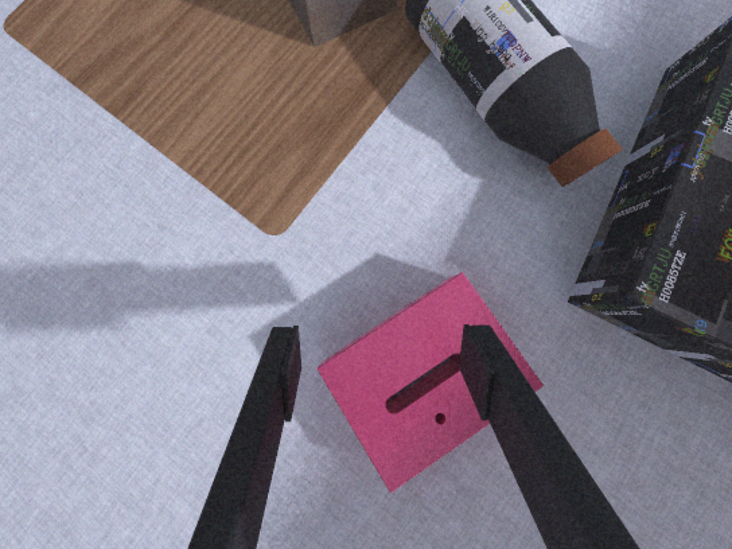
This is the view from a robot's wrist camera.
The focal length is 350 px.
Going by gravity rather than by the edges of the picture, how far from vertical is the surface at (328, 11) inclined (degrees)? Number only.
0

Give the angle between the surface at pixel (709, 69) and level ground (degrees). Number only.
90

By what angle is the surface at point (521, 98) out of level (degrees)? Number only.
48

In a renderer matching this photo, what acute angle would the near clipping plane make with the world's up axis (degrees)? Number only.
84

